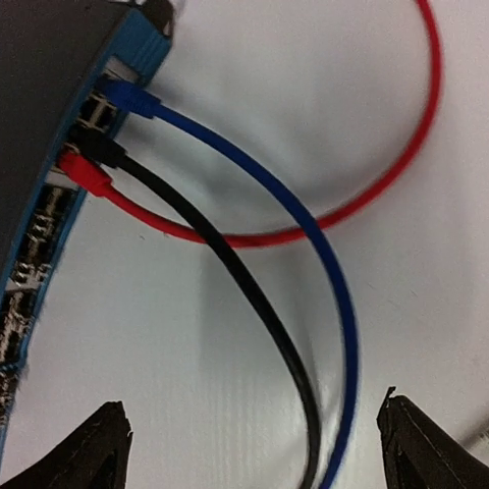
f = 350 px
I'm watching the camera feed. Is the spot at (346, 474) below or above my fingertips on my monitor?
below
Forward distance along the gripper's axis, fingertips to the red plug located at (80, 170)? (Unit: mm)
roughly 96 mm
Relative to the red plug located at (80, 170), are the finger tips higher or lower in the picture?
lower
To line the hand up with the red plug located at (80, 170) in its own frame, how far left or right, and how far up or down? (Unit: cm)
left by 8.4 cm / up by 5.2 cm
